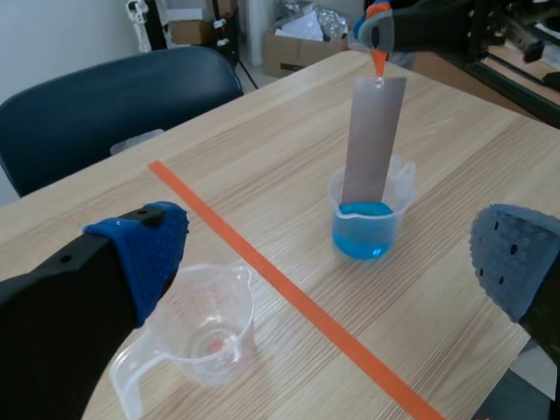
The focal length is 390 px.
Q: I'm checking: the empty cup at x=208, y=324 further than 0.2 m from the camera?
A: Yes.
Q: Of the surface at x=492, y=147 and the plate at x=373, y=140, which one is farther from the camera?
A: The surface at x=492, y=147.
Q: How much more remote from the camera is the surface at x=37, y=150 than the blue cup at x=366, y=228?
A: About 0.235 m.
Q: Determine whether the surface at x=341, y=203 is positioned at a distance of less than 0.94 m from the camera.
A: Yes.
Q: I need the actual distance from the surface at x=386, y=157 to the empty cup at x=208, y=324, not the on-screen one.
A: About 0.247 m.
